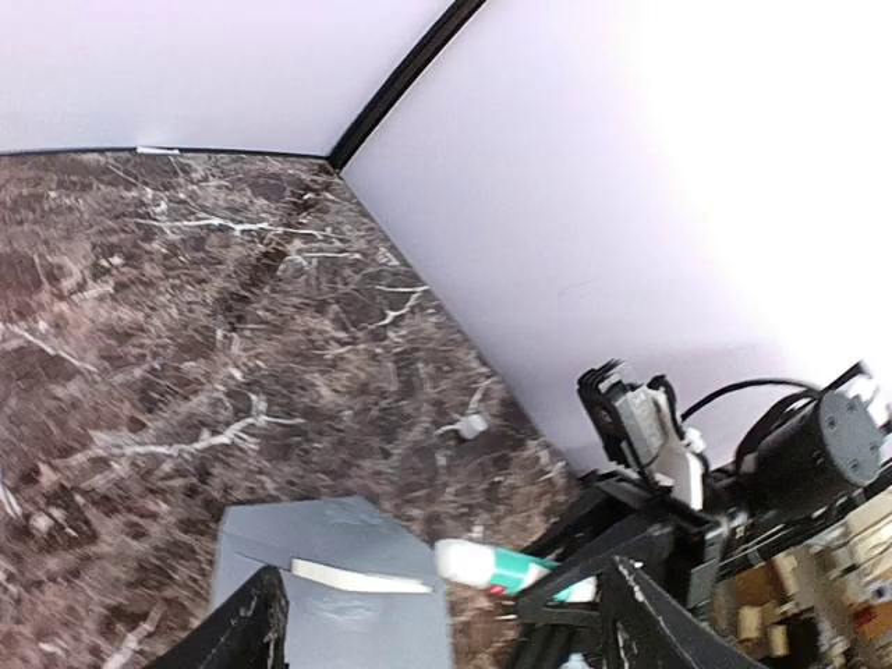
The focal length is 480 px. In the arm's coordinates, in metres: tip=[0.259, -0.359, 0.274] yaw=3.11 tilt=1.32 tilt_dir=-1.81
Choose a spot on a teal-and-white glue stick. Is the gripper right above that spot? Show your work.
Teal-and-white glue stick: at (478, 565)
Where the gripper would land: (189, 658)
Gap right in the image: about 0.087 m
Gap up in the image: about 0.048 m
Image right, in the arm's axes = (cos(yaw), sin(yaw)) = (cos(3.11), sin(3.11)) = (-1.000, 0.032)
Image up, in the arm's axes = (-sin(yaw), cos(yaw)) = (-0.032, -1.000)
Move = gap right * image right + gap up * image up = 0.087 * (-1.000, 0.032) + 0.048 * (-0.032, -1.000) = (-0.089, -0.045) m
Target = tip + move = (0.259, -0.359) + (-0.089, -0.045) = (0.170, -0.404) m
Length of the move = sqrt((-0.089)^2 + (-0.045)^2) = 0.100 m
Lined up (within 0.02 m)? 0.100 >= 0.02, so no
